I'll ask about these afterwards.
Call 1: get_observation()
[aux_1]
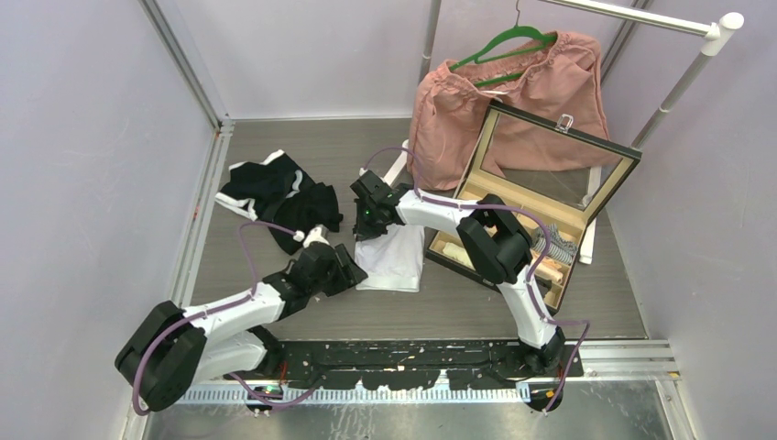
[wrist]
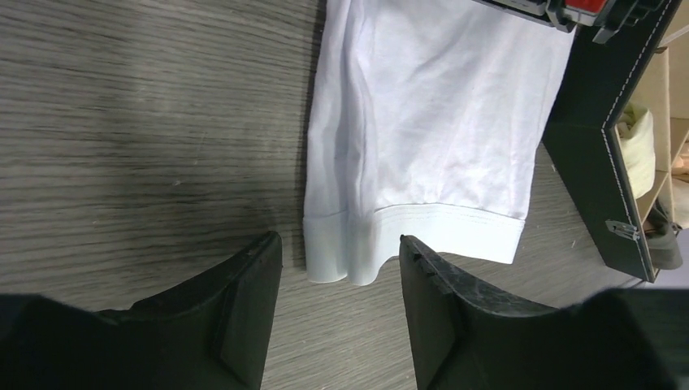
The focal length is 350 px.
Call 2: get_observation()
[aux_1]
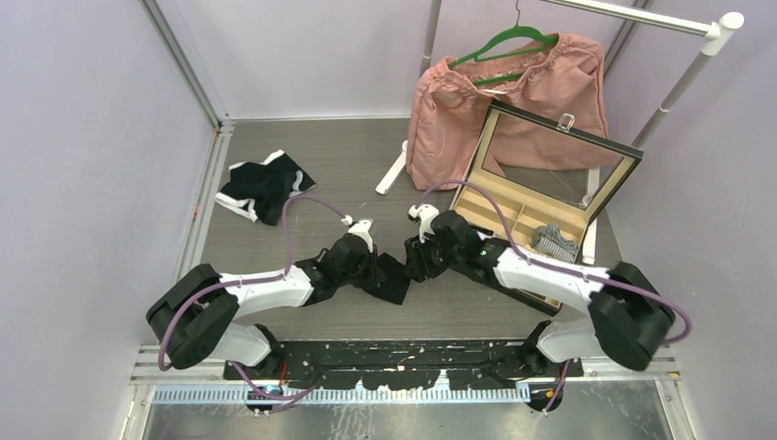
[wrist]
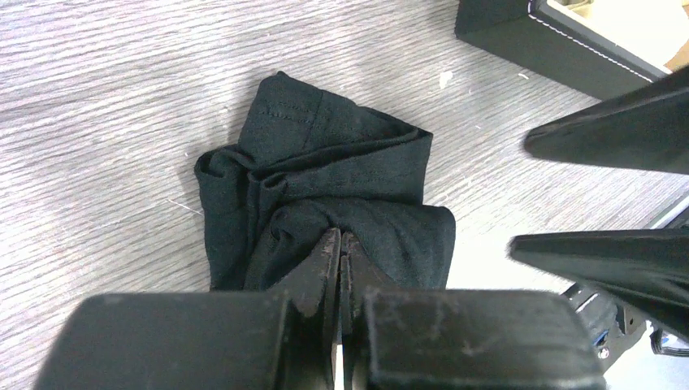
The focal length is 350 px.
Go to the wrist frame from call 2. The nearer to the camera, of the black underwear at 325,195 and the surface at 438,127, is the black underwear at 325,195.
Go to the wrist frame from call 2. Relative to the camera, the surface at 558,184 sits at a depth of 25.4 cm.
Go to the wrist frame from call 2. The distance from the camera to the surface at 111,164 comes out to 12.6 cm.
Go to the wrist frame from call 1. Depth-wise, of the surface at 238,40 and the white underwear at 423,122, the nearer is the surface at 238,40.
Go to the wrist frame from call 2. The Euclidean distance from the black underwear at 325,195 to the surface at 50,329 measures 11.1 cm.
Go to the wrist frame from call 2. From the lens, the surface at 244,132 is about 13.0 cm away.
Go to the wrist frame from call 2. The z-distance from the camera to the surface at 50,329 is 12.5 cm.
